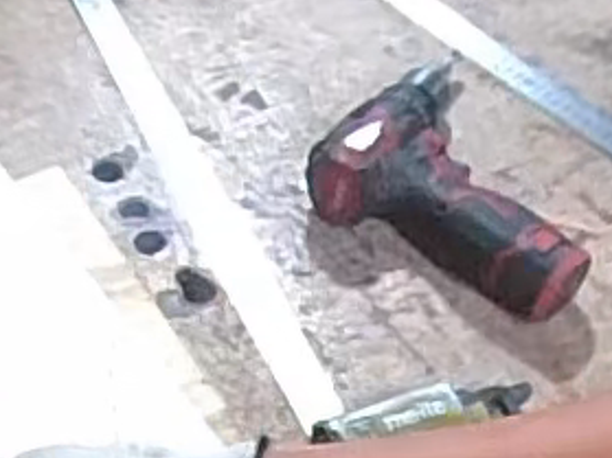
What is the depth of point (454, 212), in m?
0.831
